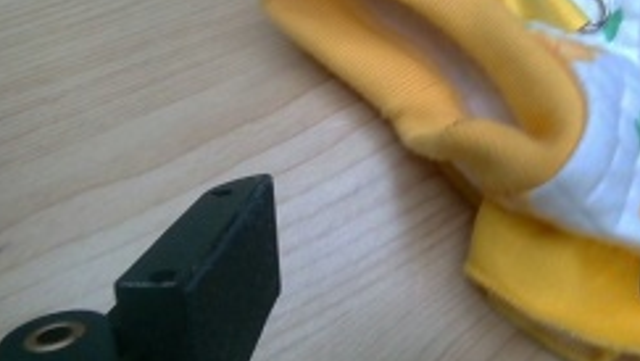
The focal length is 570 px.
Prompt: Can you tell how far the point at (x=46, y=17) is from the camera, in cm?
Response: 20.3 cm.

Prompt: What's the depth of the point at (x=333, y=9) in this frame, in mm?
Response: 184 mm.

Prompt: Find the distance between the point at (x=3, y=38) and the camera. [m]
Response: 0.197 m.

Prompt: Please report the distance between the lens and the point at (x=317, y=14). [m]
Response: 0.185 m.

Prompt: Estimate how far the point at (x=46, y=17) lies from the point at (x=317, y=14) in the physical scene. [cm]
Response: 9.0 cm.

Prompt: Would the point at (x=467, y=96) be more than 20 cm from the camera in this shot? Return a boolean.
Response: False

